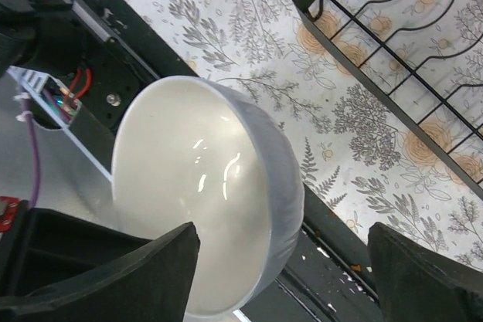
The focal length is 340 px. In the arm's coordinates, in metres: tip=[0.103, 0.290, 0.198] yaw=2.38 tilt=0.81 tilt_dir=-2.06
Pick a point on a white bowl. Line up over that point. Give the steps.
White bowl: at (206, 167)
Going straight down, the gripper lands at: (282, 229)
Gap right in the image ≈ -0.062 m
Gap up in the image ≈ 0.026 m
Image right, in the arm's axes = (cos(yaw), sin(yaw)) = (cos(2.38), sin(2.38)) = (-0.724, 0.690)
Image up, in the arm's axes = (-sin(yaw), cos(yaw)) = (-0.690, -0.724)
Move = gap right × image right + gap up × image up = -0.062 × (-0.724, 0.690) + 0.026 × (-0.690, -0.724) = (0.027, -0.062) m
Goal = tip + move = (0.103, 0.290) + (0.027, -0.062) = (0.130, 0.228) m
Distance to move = √(0.027² + (-0.062)²) = 0.068 m
Already lined up (within 0.02 m)? 0.068 ≥ 0.02, so no
